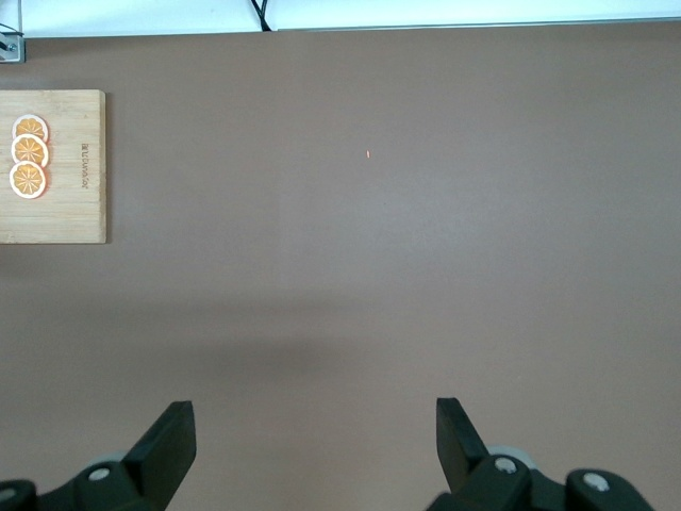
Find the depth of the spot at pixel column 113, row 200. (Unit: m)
0.645
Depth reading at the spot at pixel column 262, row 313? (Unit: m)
0.639
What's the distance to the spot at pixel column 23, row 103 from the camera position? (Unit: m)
0.632
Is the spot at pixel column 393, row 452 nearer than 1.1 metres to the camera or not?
yes
